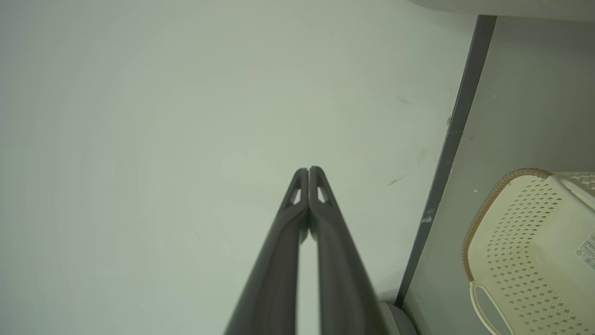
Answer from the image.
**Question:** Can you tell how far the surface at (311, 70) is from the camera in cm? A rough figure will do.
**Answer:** 51

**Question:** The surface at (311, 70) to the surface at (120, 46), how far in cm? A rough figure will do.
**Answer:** 37

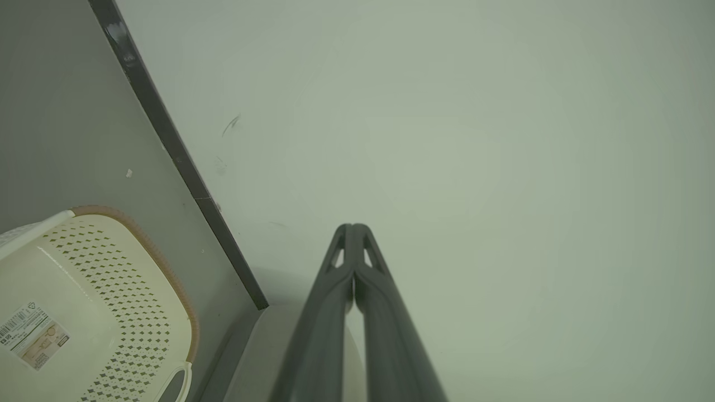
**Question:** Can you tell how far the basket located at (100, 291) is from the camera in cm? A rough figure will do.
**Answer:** 40

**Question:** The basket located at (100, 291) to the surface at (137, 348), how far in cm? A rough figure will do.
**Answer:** 10

